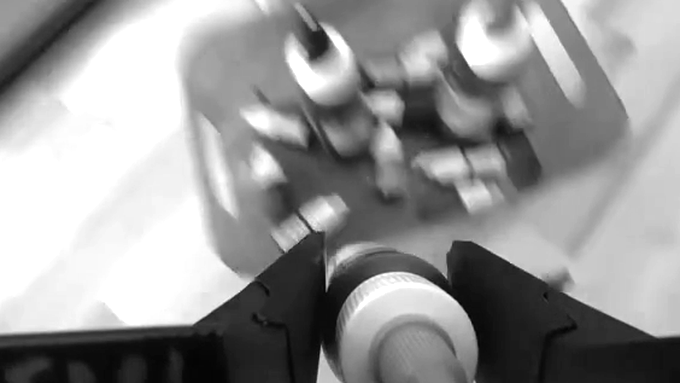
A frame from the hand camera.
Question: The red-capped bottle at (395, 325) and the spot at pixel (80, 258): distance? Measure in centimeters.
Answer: 28.0

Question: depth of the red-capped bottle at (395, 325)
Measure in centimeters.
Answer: 6.9

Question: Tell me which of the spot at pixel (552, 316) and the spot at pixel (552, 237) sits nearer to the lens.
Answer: spot at pixel (552, 316)

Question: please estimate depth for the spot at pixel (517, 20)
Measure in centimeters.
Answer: 16.0

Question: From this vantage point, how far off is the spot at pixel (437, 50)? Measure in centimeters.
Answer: 25.7

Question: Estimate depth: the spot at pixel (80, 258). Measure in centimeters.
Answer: 27.5

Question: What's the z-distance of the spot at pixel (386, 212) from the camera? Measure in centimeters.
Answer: 24.8

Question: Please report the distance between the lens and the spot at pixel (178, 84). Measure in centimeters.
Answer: 30.3

